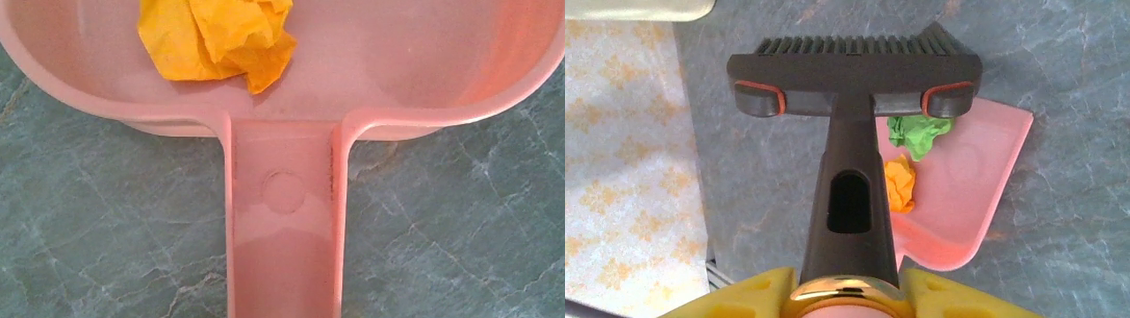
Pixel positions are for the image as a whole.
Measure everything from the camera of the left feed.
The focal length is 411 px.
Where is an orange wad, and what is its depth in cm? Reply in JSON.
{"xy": [218, 22], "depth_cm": 10.8}
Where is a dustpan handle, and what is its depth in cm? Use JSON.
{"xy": [282, 235], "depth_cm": 8.8}
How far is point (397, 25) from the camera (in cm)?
12.1
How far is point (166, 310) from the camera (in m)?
0.121
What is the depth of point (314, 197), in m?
0.088
